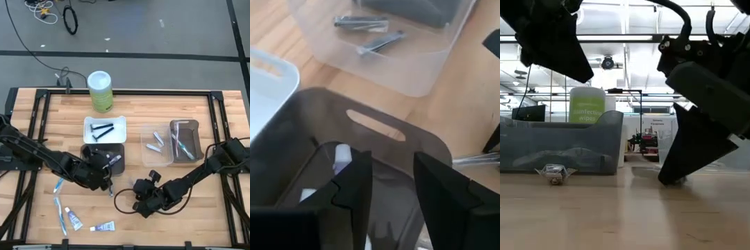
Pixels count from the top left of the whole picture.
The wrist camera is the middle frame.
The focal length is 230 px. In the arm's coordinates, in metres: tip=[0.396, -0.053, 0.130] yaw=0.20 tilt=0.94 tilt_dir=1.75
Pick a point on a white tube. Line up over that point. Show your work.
White tube: at (341, 156)
Going straight down, the gripper lands at: (380, 221)
Error right in the picture ≈ -0.040 m
Error up in the picture ≈ 0.056 m
Picture right, in the arm's axes = (cos(yaw), sin(yaw)) = (cos(0.20), sin(0.20)) = (0.980, 0.199)
Picture up, in the arm's axes = (-sin(yaw), cos(yaw)) = (-0.199, 0.980)
Move = error right · picture right + error up · picture up = -0.040 · (0.980, 0.199) + 0.056 · (-0.199, 0.980) = (-0.050, 0.047) m
Goal = tip + move = (0.396, -0.053) + (-0.050, 0.047) = (0.346, -0.006) m
Distance to move = √((-0.050)² + 0.047²) = 0.069 m
Lined up before the move (within 0.02 m)? 0.069 ≥ 0.02, so no
